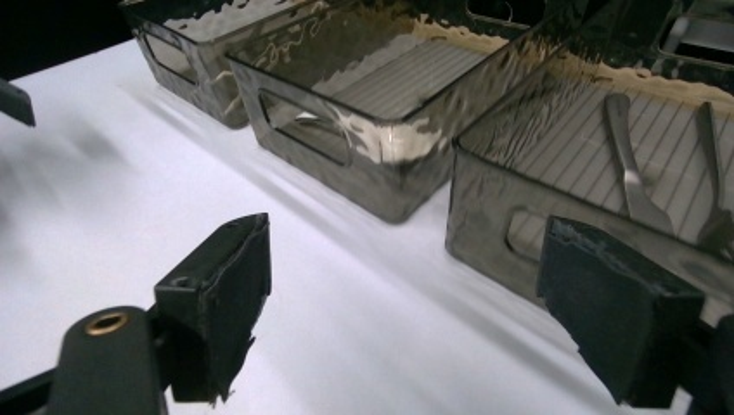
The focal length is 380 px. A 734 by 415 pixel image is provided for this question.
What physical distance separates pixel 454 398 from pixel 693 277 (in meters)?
0.100

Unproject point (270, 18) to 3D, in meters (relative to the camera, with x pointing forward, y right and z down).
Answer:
(0.297, -0.075, -0.152)

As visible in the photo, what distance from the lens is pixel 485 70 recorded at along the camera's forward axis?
0.221 meters

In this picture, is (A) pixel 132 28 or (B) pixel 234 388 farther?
(A) pixel 132 28

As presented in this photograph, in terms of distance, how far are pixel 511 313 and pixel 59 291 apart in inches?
10.14

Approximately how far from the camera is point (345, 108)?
7.62 inches

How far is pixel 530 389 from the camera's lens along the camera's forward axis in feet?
0.533

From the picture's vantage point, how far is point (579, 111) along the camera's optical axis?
0.303 meters

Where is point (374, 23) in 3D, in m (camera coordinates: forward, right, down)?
(0.377, 0.009, -0.187)

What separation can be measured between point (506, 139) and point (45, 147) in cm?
38.4

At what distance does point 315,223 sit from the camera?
0.790 ft

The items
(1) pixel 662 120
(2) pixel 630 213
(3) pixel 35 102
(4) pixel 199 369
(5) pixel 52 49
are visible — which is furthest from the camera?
(5) pixel 52 49

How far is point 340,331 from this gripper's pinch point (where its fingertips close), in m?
0.096

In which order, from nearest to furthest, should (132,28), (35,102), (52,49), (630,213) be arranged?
(630,213) < (132,28) < (35,102) < (52,49)

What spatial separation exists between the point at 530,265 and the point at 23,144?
16.90 inches

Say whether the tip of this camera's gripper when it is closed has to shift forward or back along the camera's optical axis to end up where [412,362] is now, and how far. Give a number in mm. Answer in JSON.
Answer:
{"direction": "forward", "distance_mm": 63}

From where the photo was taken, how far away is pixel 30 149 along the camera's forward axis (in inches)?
13.06

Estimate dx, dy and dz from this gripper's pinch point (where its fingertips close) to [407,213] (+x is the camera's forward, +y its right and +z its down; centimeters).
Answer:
(12.0, 1.7, -0.5)

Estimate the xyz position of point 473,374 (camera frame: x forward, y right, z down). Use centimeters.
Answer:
(16.9, 4.9, 7.5)

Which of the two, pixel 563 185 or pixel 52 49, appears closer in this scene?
pixel 563 185

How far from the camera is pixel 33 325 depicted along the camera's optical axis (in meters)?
0.207

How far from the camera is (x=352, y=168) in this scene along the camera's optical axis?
22.5 centimetres

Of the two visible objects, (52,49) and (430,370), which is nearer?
(430,370)

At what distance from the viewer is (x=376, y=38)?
376 millimetres

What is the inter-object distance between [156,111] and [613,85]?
0.421 m

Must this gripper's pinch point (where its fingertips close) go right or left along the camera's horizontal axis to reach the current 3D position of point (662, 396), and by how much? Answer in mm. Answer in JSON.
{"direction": "right", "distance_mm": 44}

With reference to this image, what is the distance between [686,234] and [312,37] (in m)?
0.304
